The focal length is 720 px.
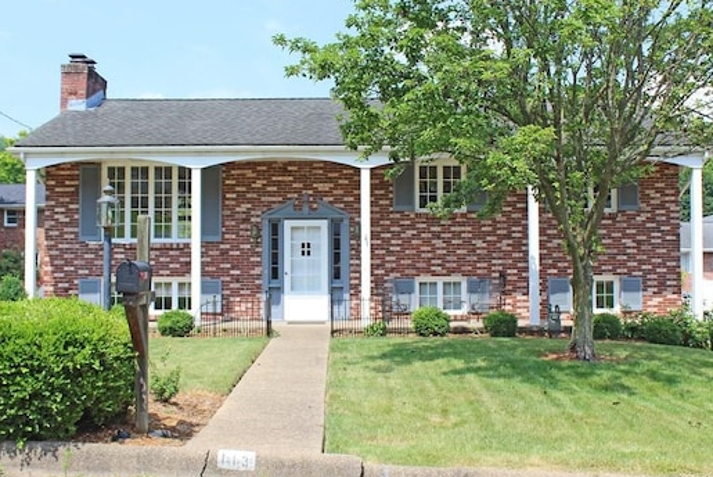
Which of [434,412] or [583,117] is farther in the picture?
[583,117]

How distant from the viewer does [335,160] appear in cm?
1613

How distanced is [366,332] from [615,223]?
278 inches

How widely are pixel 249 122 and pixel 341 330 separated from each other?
6.07 meters

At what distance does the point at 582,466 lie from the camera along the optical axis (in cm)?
625

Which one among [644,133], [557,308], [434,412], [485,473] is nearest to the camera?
[485,473]

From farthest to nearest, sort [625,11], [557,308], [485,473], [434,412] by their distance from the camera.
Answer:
[557,308], [625,11], [434,412], [485,473]

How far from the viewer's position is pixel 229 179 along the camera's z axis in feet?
56.8

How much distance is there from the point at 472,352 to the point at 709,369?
3.53 m

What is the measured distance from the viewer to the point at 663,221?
58.2ft

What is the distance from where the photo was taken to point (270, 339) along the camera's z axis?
1384cm

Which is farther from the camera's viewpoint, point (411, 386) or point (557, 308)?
point (557, 308)

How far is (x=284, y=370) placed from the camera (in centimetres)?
1061

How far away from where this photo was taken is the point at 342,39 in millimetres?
10658

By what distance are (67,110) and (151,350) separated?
9.35m

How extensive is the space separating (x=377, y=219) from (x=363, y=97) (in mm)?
6486

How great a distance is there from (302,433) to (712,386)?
595cm

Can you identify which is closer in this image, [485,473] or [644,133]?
[485,473]

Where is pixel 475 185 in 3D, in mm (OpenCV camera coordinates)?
(2078, -933, 12687)

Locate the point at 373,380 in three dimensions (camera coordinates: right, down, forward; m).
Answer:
(0.22, 1.93, 9.83)

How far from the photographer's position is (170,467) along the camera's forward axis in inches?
233

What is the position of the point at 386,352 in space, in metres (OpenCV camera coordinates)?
(0.51, 1.93, 12.20)

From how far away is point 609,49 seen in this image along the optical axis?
10404mm
